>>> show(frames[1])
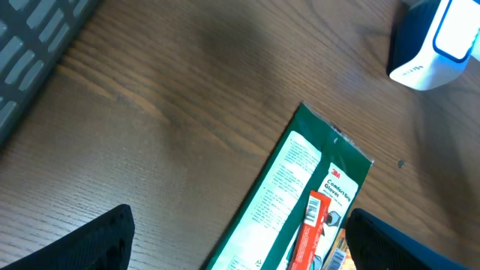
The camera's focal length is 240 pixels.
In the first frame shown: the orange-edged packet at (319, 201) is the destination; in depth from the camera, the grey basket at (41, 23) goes farther
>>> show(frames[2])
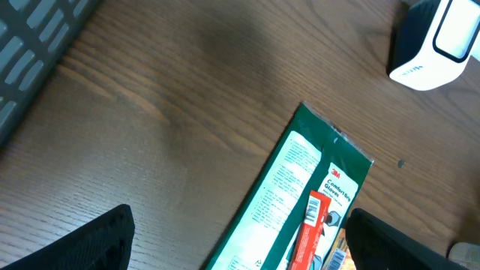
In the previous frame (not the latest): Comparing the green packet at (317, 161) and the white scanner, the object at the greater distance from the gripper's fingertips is the white scanner.
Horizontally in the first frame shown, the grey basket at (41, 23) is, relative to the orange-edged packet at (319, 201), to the left.
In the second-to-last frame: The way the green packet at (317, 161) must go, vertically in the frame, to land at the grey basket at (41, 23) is up.
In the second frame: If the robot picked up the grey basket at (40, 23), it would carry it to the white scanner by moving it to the right in the frame.
